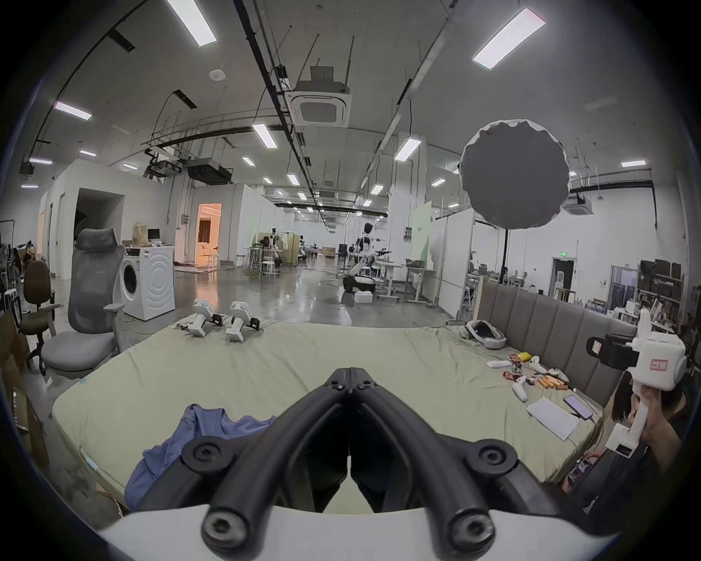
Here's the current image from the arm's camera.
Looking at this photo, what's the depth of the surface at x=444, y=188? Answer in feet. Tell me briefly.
That's 21.8 ft.

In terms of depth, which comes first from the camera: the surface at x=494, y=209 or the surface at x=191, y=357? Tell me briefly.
Should be the surface at x=191, y=357.

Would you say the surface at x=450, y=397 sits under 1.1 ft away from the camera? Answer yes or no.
no

